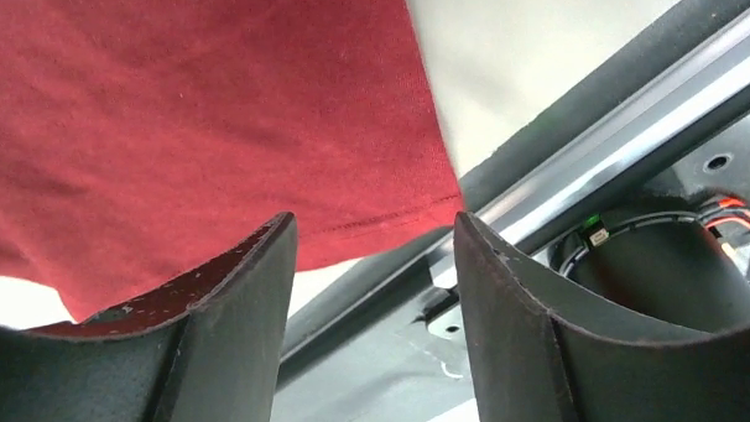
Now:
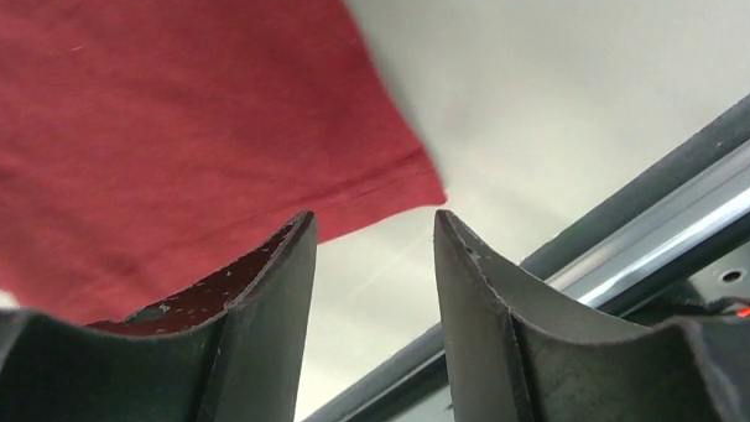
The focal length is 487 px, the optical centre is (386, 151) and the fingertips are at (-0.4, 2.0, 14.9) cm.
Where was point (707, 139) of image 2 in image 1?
[701, 8]
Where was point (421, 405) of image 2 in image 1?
[386, 319]
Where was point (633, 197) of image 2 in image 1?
[615, 81]
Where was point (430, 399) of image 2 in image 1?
[395, 312]
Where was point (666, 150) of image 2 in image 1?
[654, 16]
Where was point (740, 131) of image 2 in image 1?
out of view
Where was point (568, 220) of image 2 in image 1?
[539, 109]
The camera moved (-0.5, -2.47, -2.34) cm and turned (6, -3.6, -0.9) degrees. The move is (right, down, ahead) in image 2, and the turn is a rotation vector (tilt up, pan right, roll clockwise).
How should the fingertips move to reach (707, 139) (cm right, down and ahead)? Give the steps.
Match in image 1: (701, 8)
Lens distortion: small
Without the rotation = (701, 8) rotated by (-6, 3.6, 0.9) degrees = (740, 62)
Disparity in y = 62 - 139 = -77 px
Pixels from centre = 62 - 151 = -89 px
Depth = (focal length × move down - pixels from centre × move ahead) / disparity = (487 × (-2.47) - (-89) × (-2.34)) / (-77) = (-1202.89 - 208.26) / (-77) = -1411.15 / (-77) = 18.3 cm
Right of the camera ≈ 12.3 cm
Down from the camera ≈ -0.5 cm
From the fingertips = (right, down, depth) - fingertips = (12.3, -0.5, 18.3) - (-0.4, 2.0, 14.9) = (12.7, -2.5, 3.4) cm
Between the fingers? no
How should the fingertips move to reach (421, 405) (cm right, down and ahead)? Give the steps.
Match in image 1: (386, 319)
Lens distortion: small
Without the rotation = (386, 319) rotated by (-6, 3.6, 0.9) degrees = (414, 379)
Disparity in y = 379 - 405 = -26 px
Pixels from centre = 379 - 151 = 228 px
Depth = (focal length × move down - pixels from centre × move ahead) / disparity = (487 × (-2.47) - 228 × (-2.34)) / (-26) = (-1202.89 - (-533.52)) / (-26) = -669.37 / (-26) = 25.7 cm
Right of the camera ≈ 1.9 cm
Down from the camera ≈ 13.6 cm
From the fingertips = (right, down, depth) - fingertips = (1.9, 13.6, 25.7) - (-0.4, 2.0, 14.9) = (2.3, 11.6, 10.8) cm
Between the fingers? no
